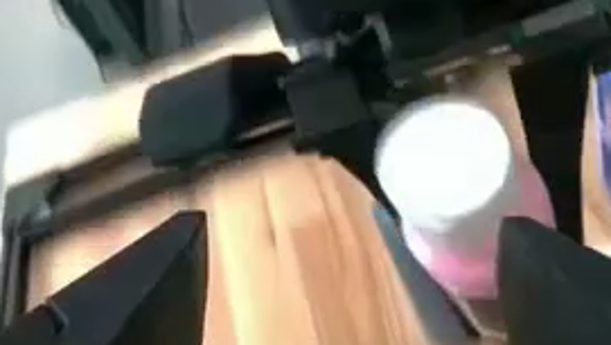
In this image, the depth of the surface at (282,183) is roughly 0.638 m.
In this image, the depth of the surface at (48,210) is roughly 0.682 m.
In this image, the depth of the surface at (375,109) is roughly 0.203 m.
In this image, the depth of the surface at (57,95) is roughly 2.429 m.
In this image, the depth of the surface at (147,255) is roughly 0.089 m.
